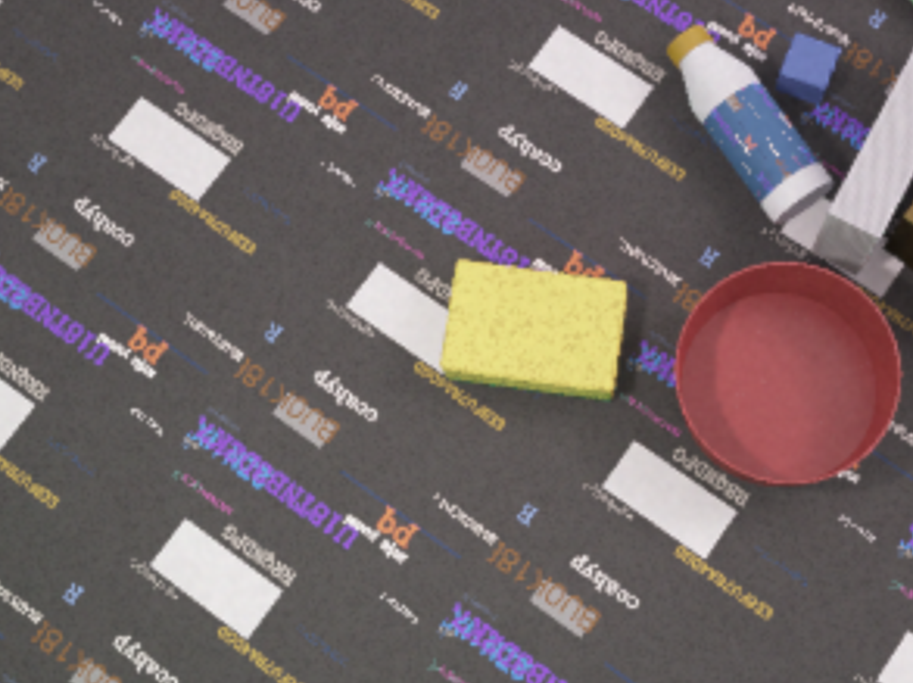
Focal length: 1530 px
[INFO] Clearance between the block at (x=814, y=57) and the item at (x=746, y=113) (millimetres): 13
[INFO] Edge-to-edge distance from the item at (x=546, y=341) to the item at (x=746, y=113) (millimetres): 104
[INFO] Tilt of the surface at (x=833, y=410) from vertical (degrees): 90
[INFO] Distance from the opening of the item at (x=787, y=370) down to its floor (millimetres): 54
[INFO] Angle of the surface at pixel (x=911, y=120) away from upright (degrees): 90
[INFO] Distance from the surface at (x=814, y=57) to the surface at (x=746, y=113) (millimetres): 66
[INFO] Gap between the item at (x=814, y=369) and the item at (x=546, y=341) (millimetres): 37
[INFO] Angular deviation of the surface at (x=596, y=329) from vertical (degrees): 90
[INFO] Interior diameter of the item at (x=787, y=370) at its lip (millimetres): 133
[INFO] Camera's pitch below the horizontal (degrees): 77
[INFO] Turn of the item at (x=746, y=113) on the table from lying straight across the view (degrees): 58
